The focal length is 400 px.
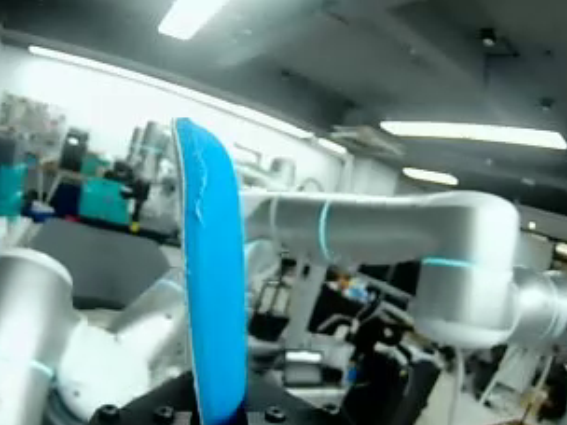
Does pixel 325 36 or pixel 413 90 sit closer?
pixel 325 36

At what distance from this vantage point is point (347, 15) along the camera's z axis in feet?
9.061

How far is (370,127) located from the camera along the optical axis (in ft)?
16.786

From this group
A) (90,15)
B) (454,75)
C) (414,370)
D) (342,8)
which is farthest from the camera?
(90,15)

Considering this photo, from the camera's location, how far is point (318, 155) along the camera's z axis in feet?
18.352

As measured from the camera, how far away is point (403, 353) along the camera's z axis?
6.929 feet

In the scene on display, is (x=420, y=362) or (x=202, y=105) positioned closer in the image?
(x=420, y=362)

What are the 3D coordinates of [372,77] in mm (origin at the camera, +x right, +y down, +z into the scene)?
(1048, -1536, 4268)

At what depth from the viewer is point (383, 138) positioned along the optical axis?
5.174 meters

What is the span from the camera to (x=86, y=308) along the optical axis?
1.170 m

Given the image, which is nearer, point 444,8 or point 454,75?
point 444,8

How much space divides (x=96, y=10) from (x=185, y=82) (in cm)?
143.9

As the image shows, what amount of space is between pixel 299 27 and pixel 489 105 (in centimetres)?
215.3

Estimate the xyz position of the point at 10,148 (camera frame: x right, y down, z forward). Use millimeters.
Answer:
(-1306, -336, 1562)

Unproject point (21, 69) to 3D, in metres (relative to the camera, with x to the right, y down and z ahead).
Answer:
(-3.072, -1.802, 3.767)

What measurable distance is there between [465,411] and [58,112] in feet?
16.781

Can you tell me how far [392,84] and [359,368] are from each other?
327.1 centimetres

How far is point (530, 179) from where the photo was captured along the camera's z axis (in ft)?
15.586

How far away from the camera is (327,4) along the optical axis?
2.724m

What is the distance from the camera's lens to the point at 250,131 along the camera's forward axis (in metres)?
5.151

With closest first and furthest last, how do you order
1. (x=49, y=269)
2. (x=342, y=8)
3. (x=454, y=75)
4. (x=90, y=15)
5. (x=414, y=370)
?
(x=49, y=269) < (x=414, y=370) < (x=342, y=8) < (x=454, y=75) < (x=90, y=15)

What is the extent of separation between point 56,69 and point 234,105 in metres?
2.314

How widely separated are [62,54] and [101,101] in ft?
2.608
